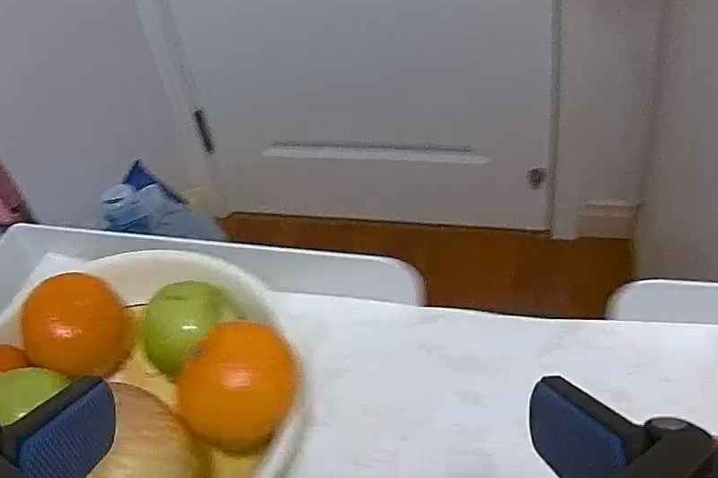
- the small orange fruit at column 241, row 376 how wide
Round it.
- 6 centimeters.
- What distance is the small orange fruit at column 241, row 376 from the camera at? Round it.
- 27 centimeters.
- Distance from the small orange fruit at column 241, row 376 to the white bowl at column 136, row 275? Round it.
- 14 centimeters.
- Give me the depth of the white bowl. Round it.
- 39 centimeters.
